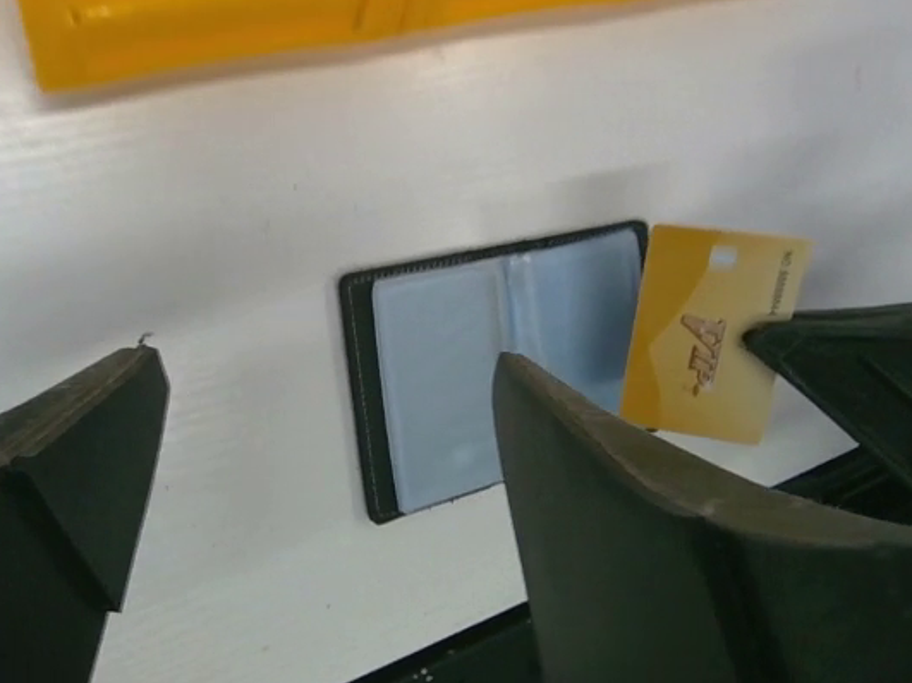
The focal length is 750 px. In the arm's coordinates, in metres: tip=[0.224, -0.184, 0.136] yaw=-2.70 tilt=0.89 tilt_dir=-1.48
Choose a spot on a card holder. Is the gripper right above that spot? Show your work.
Card holder: at (533, 299)
Going straight down, the gripper lands at: (196, 303)
Gap right in the picture ~ 0.146 m
Gap up in the picture ~ -0.003 m
Picture right, in the arm's axes = (cos(yaw), sin(yaw)) = (cos(-2.70), sin(-2.70)) = (-0.904, -0.427)
Picture up, in the arm's axes = (-sin(yaw), cos(yaw)) = (0.427, -0.904)
Move = gap right * picture right + gap up * picture up = 0.146 * (-0.904, -0.427) + (-0.003) * (0.427, -0.904) = (-0.133, -0.060) m
Target = tip + move = (0.224, -0.184) + (-0.133, -0.060) = (0.091, -0.244) m
Distance to move = sqrt((-0.133)**2 + (-0.060)**2) = 0.146 m
Lined up (within 0.02 m)? 0.146 >= 0.02, so no
